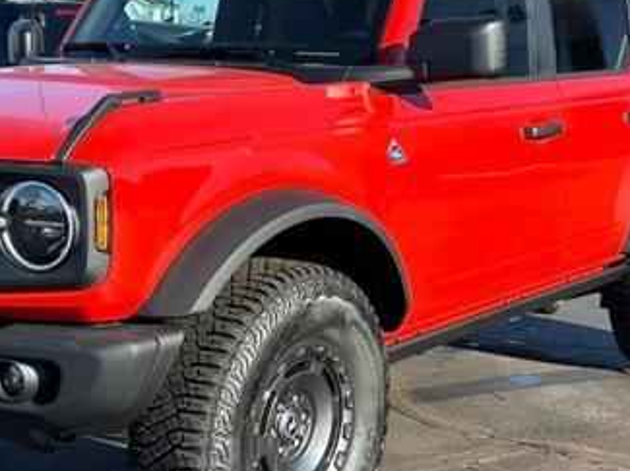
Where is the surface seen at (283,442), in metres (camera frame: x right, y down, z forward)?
(-0.09, 0.62, 3.50)

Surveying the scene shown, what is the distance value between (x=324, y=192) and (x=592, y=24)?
88.3 inches

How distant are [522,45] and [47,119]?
7.61 ft

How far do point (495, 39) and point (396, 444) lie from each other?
1808 millimetres

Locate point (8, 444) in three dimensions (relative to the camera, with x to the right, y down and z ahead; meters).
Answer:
(-1.25, 0.86, 4.68)

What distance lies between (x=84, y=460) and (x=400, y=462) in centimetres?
123

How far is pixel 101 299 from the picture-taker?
9.39ft

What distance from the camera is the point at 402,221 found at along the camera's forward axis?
383 centimetres

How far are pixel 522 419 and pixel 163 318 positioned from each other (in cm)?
260

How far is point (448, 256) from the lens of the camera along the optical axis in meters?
4.14

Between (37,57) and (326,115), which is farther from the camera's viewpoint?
(37,57)

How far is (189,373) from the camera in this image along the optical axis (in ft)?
10.2

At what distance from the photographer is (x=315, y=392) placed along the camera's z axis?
141 inches

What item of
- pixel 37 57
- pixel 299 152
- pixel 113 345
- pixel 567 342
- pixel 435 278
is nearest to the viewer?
pixel 113 345

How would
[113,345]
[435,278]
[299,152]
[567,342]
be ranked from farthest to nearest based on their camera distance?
[567,342]
[435,278]
[299,152]
[113,345]

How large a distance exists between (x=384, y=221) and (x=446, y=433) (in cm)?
151

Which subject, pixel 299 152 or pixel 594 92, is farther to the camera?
pixel 594 92

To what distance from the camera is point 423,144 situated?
3.91 metres

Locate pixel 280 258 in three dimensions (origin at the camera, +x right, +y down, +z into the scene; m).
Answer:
(-0.11, 0.07, 3.50)

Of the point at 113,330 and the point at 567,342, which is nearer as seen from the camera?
the point at 113,330

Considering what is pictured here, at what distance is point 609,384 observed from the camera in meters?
5.76

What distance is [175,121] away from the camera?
10.1 feet

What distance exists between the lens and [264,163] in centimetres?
327
